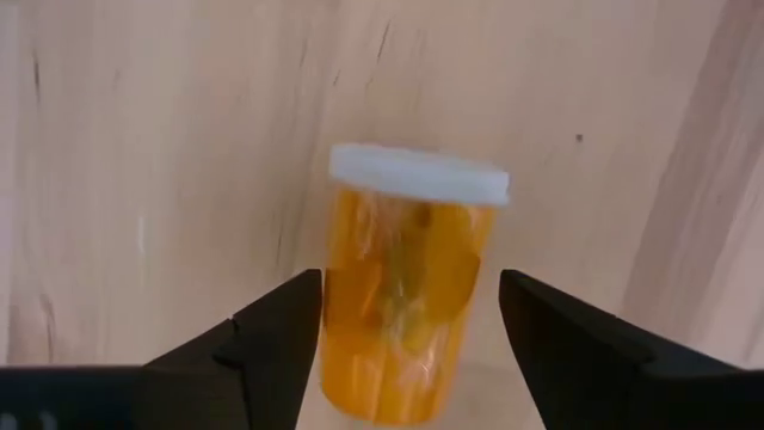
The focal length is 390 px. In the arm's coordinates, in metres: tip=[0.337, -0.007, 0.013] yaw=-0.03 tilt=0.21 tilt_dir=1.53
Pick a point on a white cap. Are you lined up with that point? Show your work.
White cap: pixel (418, 174)
Going straight down, the gripper lands at: (416, 282)
Gap right in the image ≈ -0.001 m
Gap up in the image ≈ 0.031 m
Image right, in the arm's axes = (cos(yaw), sin(yaw)) = (cos(-0.03), sin(-0.03)) = (1.000, -0.030)
Image up, in the arm's axes = (-sin(yaw), cos(yaw)) = (0.030, 1.000)
Move = gap right × image right + gap up × image up = -0.001 × (1.000, -0.030) + 0.031 × (0.030, 1.000) = (0.000, 0.031) m
Target = tip + move = (0.337, -0.007) + (0.000, 0.031) = (0.337, 0.024) m
Distance to move = √(0.000² + 0.031²) = 0.031 m
Lined up (within 0.02 m)? 0.031 ≥ 0.02, so no
